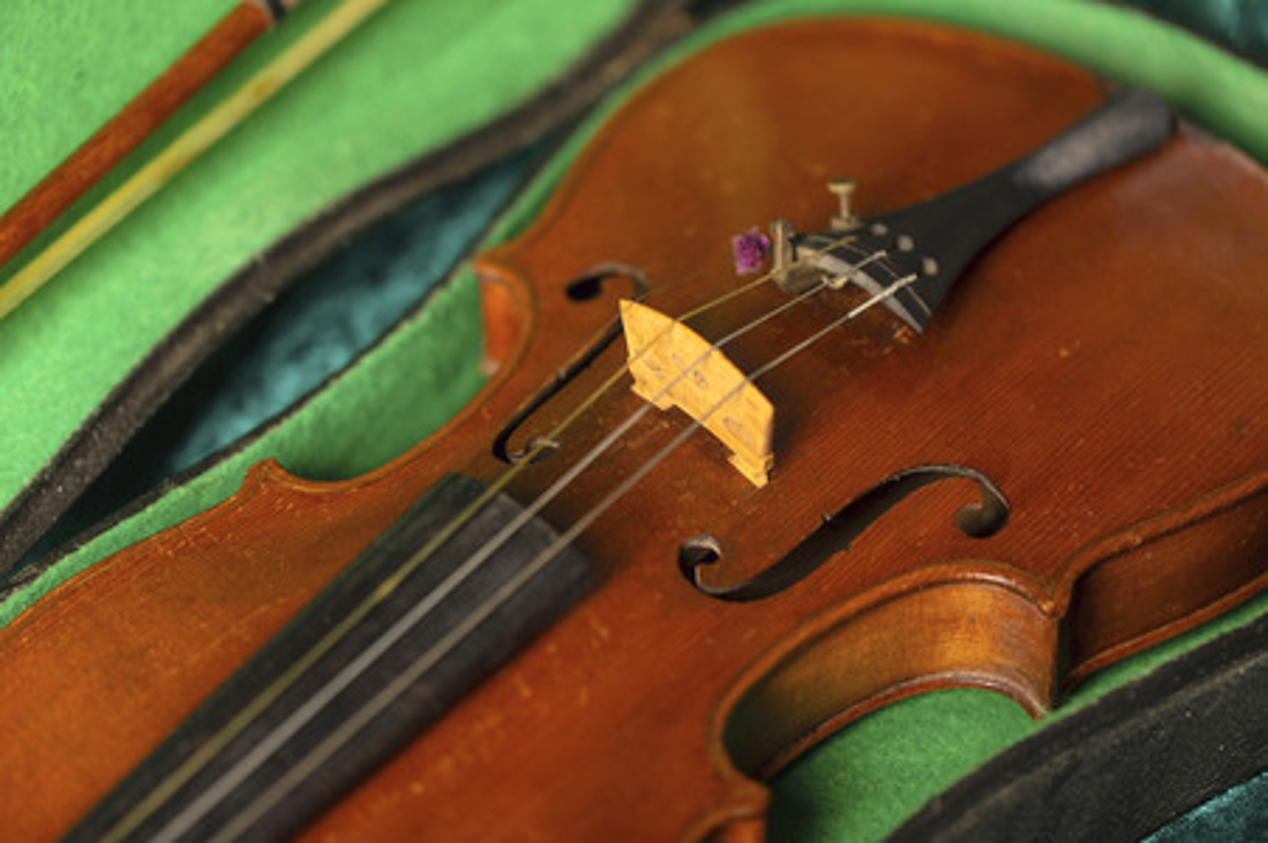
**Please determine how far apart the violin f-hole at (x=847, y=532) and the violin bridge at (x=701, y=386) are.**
It comes to 39 millimetres.

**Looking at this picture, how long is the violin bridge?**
40 millimetres end to end.

